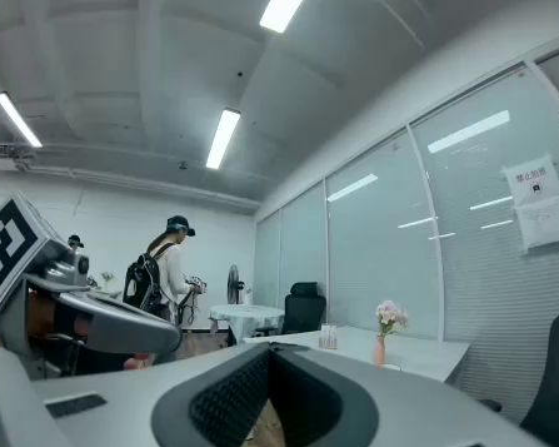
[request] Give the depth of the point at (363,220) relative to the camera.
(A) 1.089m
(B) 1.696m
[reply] B
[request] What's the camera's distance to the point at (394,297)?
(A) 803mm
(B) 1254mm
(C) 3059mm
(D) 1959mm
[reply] B
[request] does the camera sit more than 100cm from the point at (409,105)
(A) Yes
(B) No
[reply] A
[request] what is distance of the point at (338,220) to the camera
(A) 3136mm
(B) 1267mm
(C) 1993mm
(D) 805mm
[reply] C
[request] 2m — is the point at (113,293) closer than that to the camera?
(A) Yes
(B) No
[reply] B
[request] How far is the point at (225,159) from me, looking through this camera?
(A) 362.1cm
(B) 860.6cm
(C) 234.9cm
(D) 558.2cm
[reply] A
